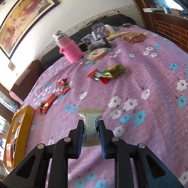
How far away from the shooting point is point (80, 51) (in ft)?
1.326

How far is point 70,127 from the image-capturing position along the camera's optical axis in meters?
0.181

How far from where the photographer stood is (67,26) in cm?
123.4

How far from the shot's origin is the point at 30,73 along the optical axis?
1.366 metres

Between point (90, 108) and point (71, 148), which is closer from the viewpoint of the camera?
point (71, 148)

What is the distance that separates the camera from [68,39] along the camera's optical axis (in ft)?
1.147

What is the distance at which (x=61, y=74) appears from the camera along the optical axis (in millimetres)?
398

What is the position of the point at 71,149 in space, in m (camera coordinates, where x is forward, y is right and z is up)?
(0.067, -0.020, -0.049)

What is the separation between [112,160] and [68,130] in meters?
0.116

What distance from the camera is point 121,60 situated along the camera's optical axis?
0.238 meters

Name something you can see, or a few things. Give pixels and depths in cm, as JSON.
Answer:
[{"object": "silver-white snack packet", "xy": [91, 123], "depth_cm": 11.0}]

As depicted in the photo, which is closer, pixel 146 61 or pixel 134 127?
pixel 134 127

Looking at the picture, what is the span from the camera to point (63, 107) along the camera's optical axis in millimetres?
240

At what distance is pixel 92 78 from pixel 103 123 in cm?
16.9

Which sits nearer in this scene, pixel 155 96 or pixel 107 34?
pixel 155 96

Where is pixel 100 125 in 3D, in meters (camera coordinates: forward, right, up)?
(0.103, 0.008, -0.038)

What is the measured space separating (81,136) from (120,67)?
169mm

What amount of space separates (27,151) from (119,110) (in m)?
0.323
